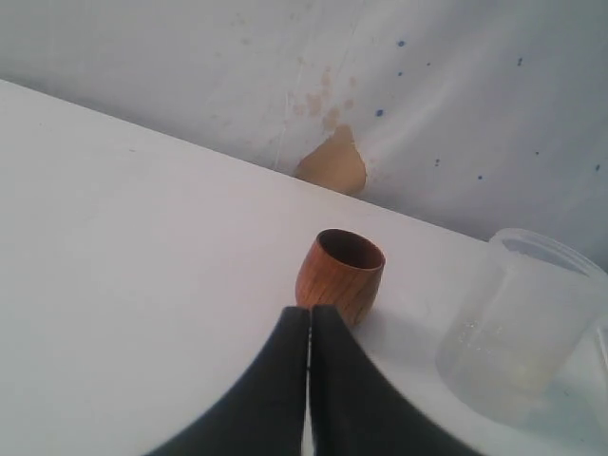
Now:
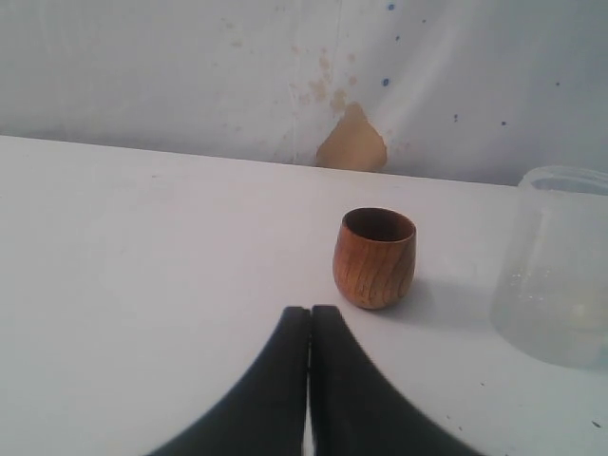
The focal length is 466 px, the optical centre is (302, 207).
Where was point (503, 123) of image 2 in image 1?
[480, 178]
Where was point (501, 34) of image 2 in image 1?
[495, 94]
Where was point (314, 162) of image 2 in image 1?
[295, 173]
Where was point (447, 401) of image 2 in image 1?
hidden
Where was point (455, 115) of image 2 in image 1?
[437, 159]
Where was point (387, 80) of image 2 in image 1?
[381, 111]
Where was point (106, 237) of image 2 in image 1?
[72, 203]
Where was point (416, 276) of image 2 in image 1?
[374, 306]
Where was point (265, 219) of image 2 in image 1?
[237, 219]
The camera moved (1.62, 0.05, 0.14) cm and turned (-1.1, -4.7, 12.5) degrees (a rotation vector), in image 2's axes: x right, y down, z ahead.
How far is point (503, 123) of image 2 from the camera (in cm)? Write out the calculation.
In image 1: (480, 178)
Lens distortion: small
Without the rotation = (480, 178) rotated by (1.1, 4.7, -12.5) degrees = (513, 124)
Disparity in x = 513 - 503 = 10 px
Pixels from centre = 513 - 302 = 211 px
Depth = (focal length * move right - pixels from centre * move ahead) / disparity = (466 * 1.62 - 211 * 0.14) / 10 = (754.92 - 29.54) / 10 = 725.38 / 10 = 72.5 cm
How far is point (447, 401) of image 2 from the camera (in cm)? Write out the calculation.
In image 1: hidden, so can't triangulate
Depth ~ 34.7 cm
